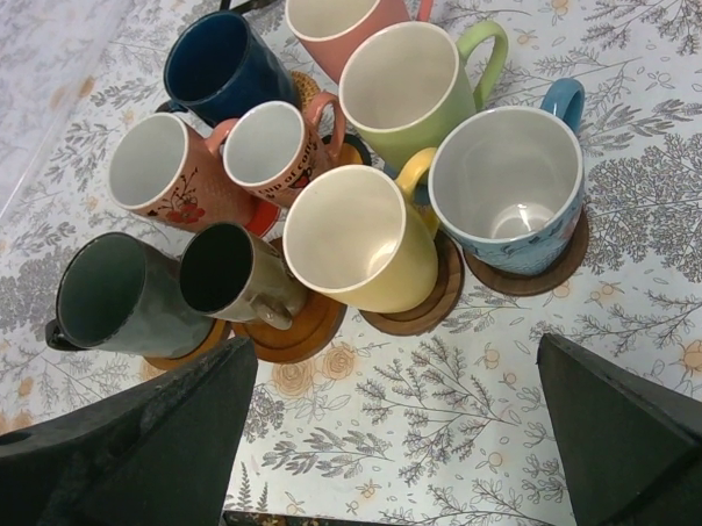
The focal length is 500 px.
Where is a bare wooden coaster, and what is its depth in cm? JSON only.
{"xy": [286, 347], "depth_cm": 40.3}
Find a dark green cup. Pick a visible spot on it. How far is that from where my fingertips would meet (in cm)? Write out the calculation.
Where the fingertips would meet: at (396, 346), depth ≈ 14.9 cm
Dark green cup: at (128, 269), depth ≈ 41.2 cm
Forward = object depth - fingertip depth = 41.2 - 14.9 = 26.3 cm
Right of the fingertips ≈ -22.3 cm
Down from the fingertips ≈ -3.0 cm
Total distance = √(forward² + right² + down²) = √(26.3² + (-22.3)² + (-3.0)²) = 34.6 cm
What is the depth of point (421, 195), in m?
0.354
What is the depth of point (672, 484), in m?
0.077
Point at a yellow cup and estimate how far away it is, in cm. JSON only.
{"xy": [362, 258], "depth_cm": 38.0}
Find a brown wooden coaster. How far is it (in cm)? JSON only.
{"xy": [515, 285], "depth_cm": 35.5}
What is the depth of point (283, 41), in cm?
51.6
